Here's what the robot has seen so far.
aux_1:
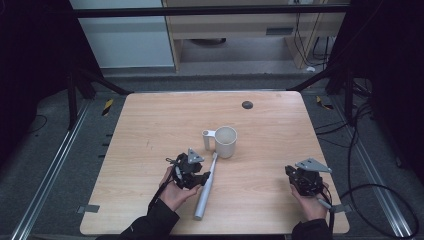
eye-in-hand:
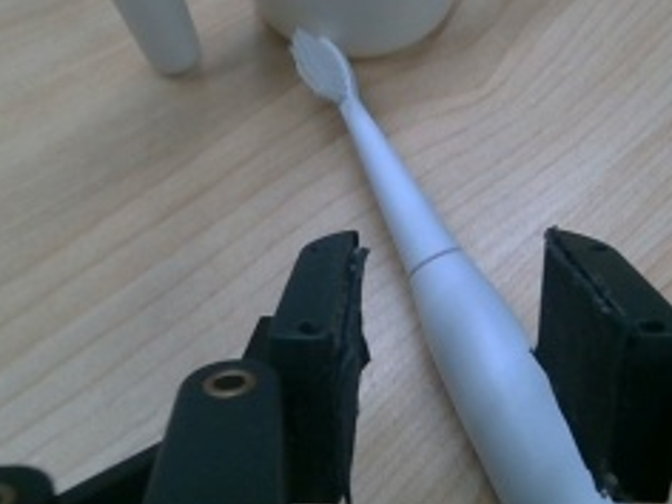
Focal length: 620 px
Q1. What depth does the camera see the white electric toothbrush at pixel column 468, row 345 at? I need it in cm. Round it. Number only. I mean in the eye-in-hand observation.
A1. 14

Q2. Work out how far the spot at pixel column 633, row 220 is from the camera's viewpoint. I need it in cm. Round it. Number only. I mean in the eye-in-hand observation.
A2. 17

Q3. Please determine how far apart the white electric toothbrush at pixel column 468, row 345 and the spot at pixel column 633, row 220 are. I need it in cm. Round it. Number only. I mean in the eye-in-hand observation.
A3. 7

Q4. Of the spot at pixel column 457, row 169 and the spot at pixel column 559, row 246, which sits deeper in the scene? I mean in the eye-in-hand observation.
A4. spot at pixel column 457, row 169

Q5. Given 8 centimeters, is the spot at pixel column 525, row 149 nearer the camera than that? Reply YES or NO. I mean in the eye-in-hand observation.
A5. NO

